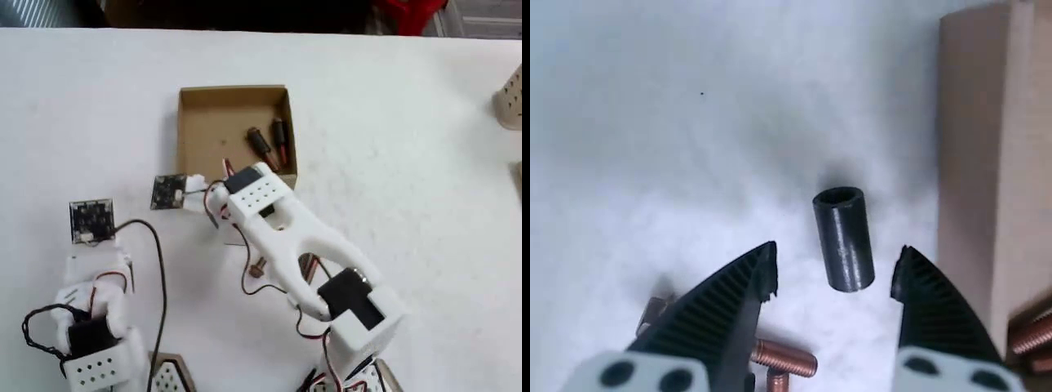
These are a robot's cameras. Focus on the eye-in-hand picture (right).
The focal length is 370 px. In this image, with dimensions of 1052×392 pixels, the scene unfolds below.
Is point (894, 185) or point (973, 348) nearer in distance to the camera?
point (973, 348)

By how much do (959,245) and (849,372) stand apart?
3.15 inches

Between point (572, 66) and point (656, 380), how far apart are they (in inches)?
3.77

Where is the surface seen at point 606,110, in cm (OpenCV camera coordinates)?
(-6.2, -2.8, 11.9)

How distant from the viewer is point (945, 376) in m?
0.073

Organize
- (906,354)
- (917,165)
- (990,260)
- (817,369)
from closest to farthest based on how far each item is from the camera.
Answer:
(906,354) → (990,260) → (917,165) → (817,369)

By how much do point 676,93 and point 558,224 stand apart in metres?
0.064

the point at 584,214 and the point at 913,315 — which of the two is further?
the point at 584,214

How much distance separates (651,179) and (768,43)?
60 millimetres

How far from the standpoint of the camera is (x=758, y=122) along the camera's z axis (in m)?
0.125

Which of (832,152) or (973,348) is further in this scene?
(832,152)

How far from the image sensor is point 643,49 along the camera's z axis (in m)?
0.113

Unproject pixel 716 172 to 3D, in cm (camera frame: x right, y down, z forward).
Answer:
(-2.9, -0.9, 12.9)

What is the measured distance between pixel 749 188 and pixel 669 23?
0.058 meters

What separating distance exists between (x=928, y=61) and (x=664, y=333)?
0.369ft

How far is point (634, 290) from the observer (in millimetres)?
143

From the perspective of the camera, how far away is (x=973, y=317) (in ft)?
0.299

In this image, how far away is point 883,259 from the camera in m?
0.148

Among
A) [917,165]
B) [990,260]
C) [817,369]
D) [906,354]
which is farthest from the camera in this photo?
[817,369]

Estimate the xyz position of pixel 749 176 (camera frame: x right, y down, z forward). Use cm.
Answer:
(-1.8, -0.7, 13.1)

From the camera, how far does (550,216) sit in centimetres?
13.0

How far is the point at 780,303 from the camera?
5.95 inches

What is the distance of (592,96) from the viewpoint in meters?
0.117
